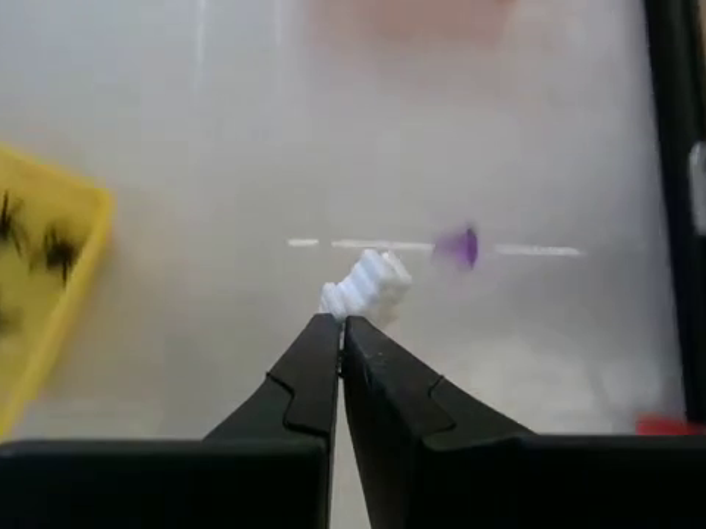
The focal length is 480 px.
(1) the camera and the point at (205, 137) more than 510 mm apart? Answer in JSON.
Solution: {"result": false}
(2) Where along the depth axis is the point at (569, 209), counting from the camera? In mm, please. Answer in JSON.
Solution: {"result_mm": 293}
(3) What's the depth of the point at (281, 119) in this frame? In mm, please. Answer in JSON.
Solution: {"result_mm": 264}
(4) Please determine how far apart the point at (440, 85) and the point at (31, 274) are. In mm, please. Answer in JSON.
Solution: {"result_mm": 246}
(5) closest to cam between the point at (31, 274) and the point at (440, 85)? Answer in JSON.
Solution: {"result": "point at (31, 274)"}
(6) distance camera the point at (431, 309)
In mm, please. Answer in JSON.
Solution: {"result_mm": 268}
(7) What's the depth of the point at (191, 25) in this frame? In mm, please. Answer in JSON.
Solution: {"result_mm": 259}
